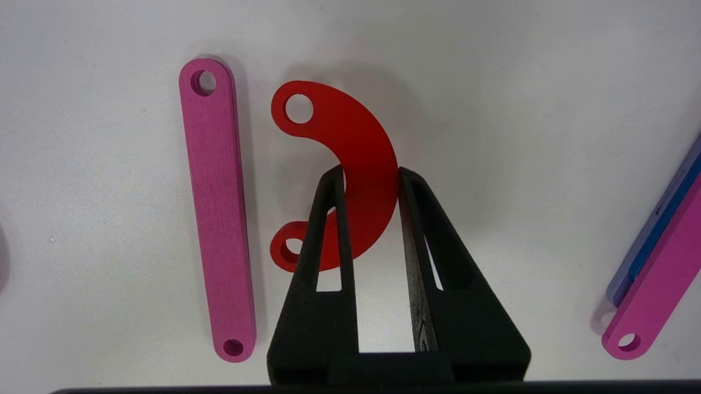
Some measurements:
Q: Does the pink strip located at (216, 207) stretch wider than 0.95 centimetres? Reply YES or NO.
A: YES
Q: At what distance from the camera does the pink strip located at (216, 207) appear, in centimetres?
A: 14.0 centimetres
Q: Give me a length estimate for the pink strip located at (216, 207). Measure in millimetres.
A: 128 millimetres
